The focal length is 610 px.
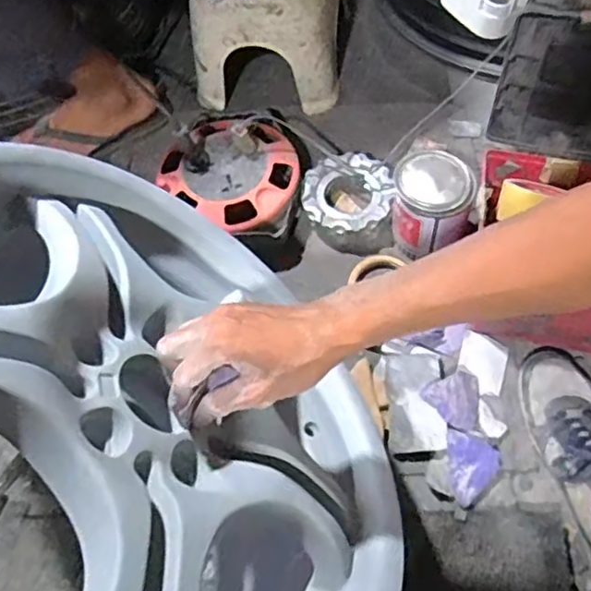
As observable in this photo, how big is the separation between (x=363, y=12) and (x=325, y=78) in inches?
10.77

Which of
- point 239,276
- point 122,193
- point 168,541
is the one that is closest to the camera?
point 168,541

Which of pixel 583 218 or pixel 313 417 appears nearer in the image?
pixel 583 218

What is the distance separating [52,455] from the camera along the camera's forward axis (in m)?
0.387

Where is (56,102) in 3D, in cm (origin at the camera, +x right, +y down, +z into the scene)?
(-36.0, -29.5, 93.5)

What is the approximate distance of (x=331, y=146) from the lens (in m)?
0.956

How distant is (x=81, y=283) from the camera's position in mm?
492

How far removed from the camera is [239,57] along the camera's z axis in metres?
0.995

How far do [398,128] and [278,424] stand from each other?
1.943 feet

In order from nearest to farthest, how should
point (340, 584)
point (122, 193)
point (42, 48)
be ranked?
point (340, 584) → point (122, 193) → point (42, 48)

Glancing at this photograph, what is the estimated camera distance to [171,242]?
2.131 feet

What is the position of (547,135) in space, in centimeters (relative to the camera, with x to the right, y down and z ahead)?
(31.6, -20.0, 72.2)

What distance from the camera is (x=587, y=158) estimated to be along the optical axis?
72.6 cm

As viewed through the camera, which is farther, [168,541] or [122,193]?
[122,193]

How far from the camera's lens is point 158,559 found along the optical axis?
41.0cm

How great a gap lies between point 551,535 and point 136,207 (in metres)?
0.555

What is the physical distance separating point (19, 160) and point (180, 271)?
203 millimetres

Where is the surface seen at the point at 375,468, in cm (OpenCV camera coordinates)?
(7.6, 15.6, 59.2)

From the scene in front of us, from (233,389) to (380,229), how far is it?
453 millimetres

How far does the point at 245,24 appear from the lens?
845mm

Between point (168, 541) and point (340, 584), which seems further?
point (340, 584)

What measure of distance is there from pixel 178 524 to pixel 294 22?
0.683 metres

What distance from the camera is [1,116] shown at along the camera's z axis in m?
0.939
